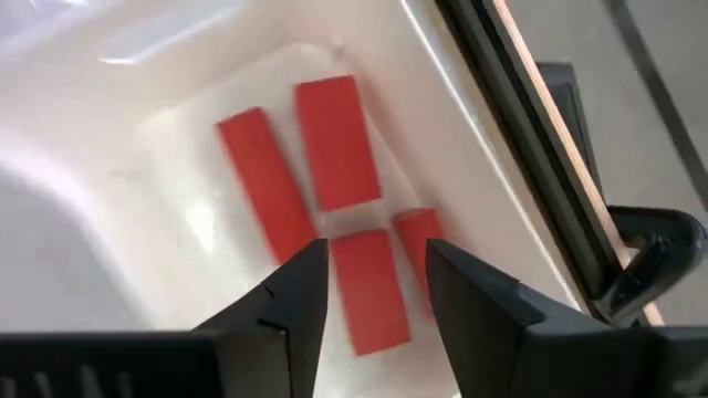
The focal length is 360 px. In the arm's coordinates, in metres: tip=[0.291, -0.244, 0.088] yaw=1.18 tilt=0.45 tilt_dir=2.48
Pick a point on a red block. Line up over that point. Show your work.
Red block: at (249, 143)
Going straight down, the gripper lands at: (354, 242)
Gap right in the image ≈ -0.051 m
Gap up in the image ≈ 0.048 m
Image right, in the arm's axes = (cos(yaw), sin(yaw)) = (cos(1.18), sin(1.18)) = (0.381, 0.925)
Image up, in the arm's axes = (-sin(yaw), cos(yaw)) = (-0.925, 0.381)
Move = gap right × image right + gap up × image up = -0.051 × (0.381, 0.925) + 0.048 × (-0.925, 0.381) = (-0.064, -0.029) m
New position = tip + move = (0.291, -0.244) + (-0.064, -0.029) = (0.227, -0.273) m
Distance to move = √((-0.064)² + (-0.029)²) = 0.070 m
Lined up already (within 0.02 m)? 0.070 ≥ 0.02, so no
